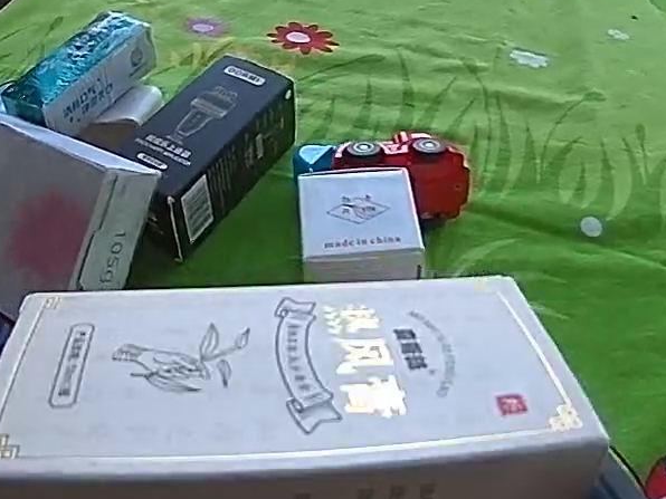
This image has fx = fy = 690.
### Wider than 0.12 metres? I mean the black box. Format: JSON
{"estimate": false}

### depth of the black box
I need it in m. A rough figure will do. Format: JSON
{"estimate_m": 0.27}

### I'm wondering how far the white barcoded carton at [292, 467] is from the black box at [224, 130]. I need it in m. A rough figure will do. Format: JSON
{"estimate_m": 0.20}

